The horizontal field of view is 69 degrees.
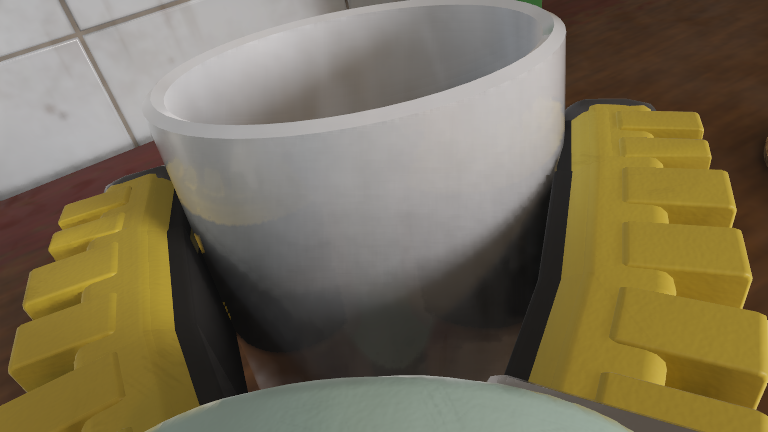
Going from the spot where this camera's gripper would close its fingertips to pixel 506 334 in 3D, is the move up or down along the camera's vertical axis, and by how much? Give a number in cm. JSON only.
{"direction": "down", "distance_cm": 2.1}

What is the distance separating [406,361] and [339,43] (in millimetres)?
84

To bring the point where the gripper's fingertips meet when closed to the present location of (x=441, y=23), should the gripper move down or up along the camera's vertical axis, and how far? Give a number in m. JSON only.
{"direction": "up", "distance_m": 0.046}

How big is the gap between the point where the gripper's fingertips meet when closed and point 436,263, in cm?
3.3

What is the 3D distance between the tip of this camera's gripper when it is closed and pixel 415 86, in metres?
0.045

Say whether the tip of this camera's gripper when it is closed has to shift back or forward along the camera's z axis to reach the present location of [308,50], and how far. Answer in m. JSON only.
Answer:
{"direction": "forward", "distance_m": 0.022}

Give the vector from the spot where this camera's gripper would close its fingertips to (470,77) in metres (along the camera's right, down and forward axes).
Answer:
(0.022, -0.034, 0.018)

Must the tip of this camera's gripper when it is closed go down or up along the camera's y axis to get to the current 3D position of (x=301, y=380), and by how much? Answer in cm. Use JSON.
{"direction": "down", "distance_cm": 3.1}

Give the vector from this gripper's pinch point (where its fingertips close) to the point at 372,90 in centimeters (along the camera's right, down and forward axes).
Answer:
(-0.2, -3.3, 3.0)

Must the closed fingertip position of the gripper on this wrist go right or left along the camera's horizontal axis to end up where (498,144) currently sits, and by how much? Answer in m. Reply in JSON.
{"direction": "right", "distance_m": 0.018}

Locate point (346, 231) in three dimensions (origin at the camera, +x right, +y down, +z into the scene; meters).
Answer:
(-0.006, 0.002, 0.083)

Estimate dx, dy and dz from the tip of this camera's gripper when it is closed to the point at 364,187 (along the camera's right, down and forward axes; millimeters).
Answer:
(-2, -4, -40)

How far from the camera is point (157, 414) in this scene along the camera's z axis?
0.068 meters

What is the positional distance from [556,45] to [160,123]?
6.4cm

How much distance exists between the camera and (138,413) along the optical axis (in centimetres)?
6.9

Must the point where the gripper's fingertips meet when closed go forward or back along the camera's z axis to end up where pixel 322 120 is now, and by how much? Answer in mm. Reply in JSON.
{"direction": "back", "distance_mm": 43}

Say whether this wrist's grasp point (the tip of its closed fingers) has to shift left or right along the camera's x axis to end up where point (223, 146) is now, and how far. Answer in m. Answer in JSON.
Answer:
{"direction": "left", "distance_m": 0.022}

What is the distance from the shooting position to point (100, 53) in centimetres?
40.2

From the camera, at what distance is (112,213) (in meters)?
0.106
